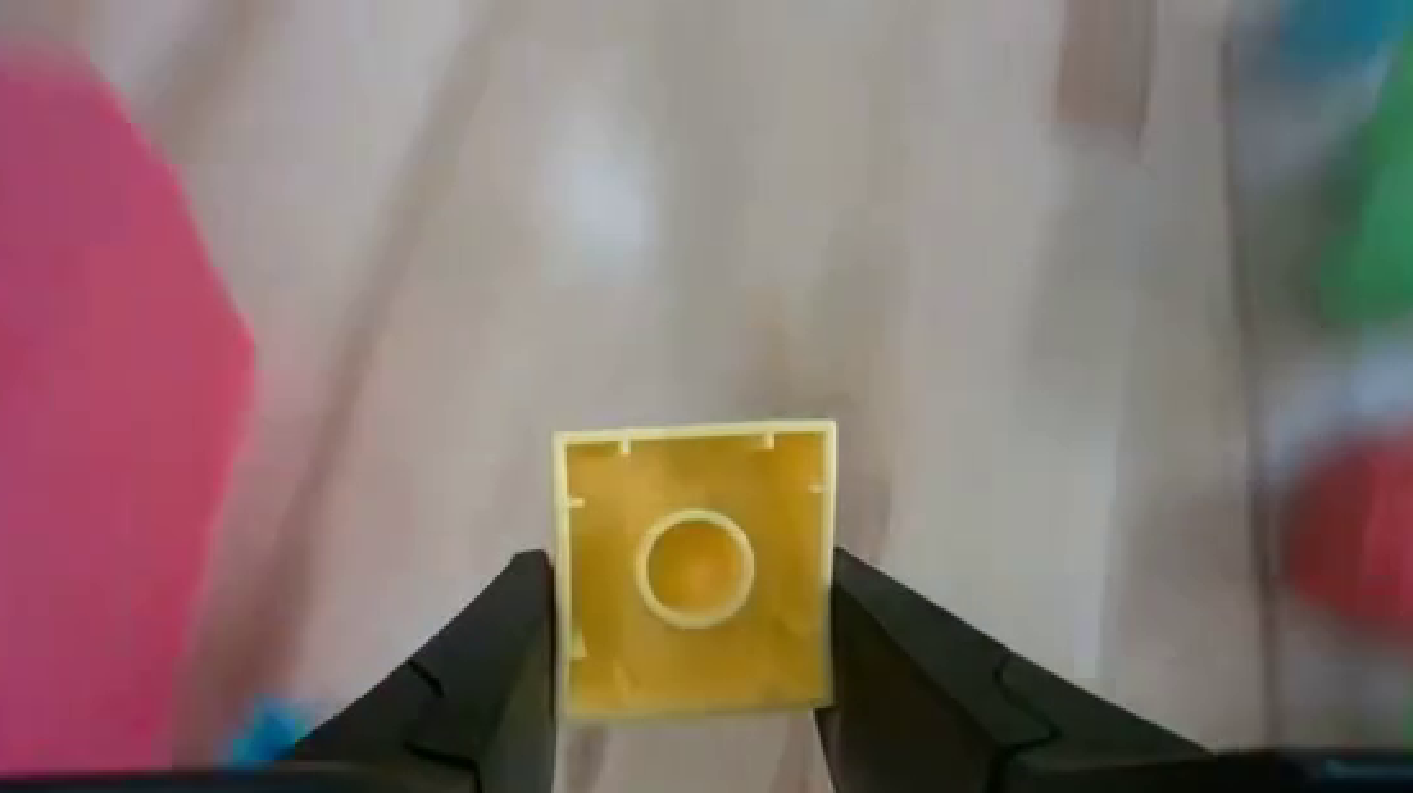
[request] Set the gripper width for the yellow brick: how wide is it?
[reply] 1.2 inches.
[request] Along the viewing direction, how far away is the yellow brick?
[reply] 3.6 inches.
